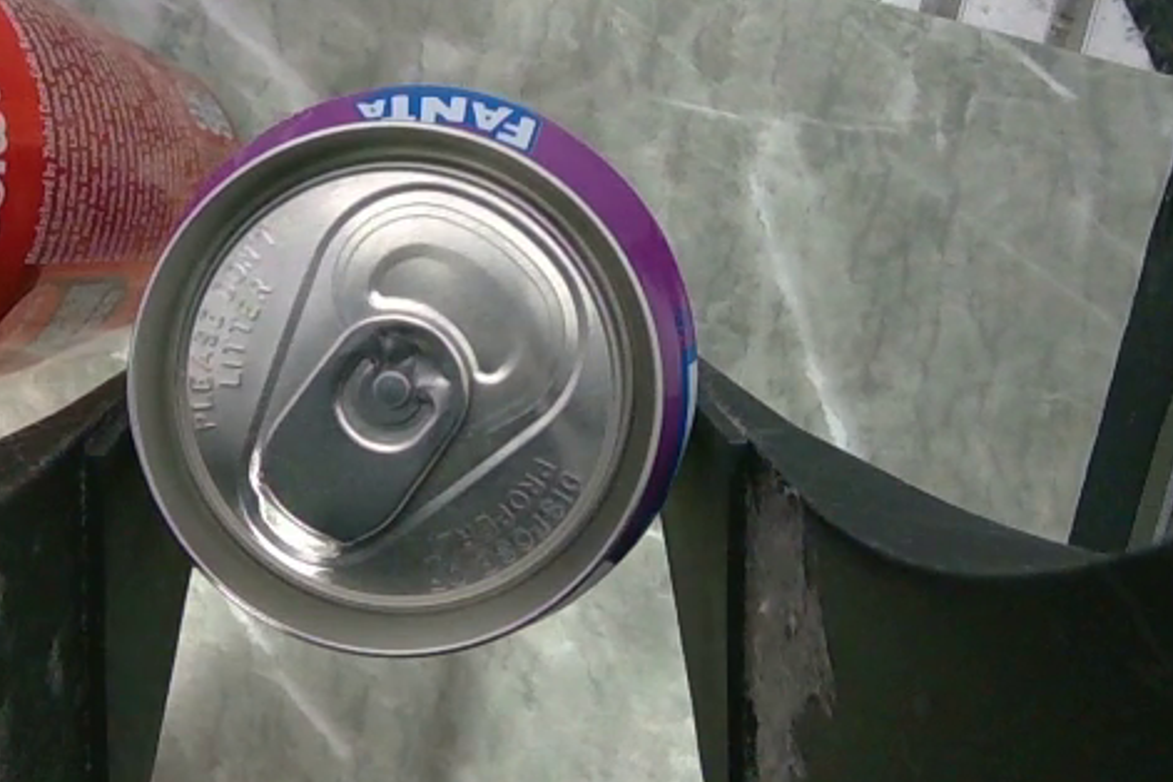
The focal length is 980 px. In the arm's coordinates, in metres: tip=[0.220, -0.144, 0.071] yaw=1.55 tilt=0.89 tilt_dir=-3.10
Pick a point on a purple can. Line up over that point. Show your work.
Purple can: pixel (417, 337)
Where the gripper would land: (456, 360)
Error right in the picture ≈ 0.000 m
Error up in the picture ≈ 0.007 m
Picture right, in the arm's axes = (cos(yaw), sin(yaw)) = (cos(1.55), sin(1.55)) = (0.021, 1.000)
Picture up, in the arm's axes = (-sin(yaw), cos(yaw)) = (-1.000, 0.021)
Move = error right · picture right + error up · picture up = 0.000 · (0.021, 1.000) + 0.007 · (-1.000, 0.021) = (-0.007, 0.000) m
Target = tip + move = (0.220, -0.144) + (-0.007, 0.000) = (0.213, -0.144) m
Length of the move = √((-0.007)² + 0.000²) = 0.007 m
Already lined up (within 0.02 m)? 0.007 < 0.02, so yes
